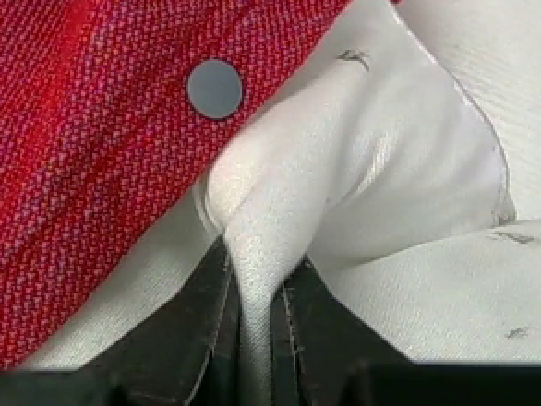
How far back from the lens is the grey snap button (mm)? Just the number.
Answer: 138
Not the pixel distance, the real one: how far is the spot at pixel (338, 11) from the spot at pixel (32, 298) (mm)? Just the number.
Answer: 83
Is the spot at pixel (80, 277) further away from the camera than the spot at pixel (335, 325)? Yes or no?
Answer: Yes.
